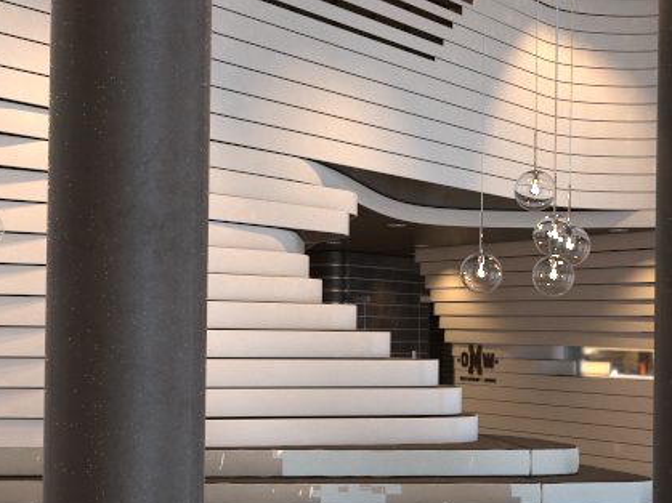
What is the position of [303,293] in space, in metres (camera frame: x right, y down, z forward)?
(-0.22, 0.29, 9.68)

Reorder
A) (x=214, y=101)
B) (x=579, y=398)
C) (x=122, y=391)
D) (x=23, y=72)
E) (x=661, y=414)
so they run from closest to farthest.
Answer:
(x=122, y=391), (x=661, y=414), (x=23, y=72), (x=214, y=101), (x=579, y=398)

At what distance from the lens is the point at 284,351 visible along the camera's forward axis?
9018 mm

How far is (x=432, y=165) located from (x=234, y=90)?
298cm

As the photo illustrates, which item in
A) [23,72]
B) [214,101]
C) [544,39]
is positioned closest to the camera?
[23,72]

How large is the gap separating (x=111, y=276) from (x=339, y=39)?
315 inches

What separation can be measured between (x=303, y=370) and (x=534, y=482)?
156 cm

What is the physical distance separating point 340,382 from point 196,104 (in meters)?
5.97

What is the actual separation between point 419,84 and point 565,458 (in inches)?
162

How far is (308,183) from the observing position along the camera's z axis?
34.6 ft

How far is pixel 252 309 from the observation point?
905 centimetres

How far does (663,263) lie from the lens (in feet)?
23.0

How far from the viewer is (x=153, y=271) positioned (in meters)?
3.10

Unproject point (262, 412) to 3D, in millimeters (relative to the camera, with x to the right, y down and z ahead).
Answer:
(-457, 997, 8712)

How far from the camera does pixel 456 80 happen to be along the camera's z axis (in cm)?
1265

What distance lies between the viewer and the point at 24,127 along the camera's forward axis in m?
7.89

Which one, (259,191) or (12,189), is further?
(259,191)

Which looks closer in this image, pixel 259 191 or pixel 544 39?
pixel 259 191

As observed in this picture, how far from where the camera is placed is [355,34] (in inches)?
438

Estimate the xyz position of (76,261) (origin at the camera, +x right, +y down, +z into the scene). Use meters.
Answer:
(-0.58, 0.02, 3.10)

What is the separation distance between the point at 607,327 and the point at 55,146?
13851mm

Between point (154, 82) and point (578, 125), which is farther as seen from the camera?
point (578, 125)

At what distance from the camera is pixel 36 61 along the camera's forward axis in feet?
26.0
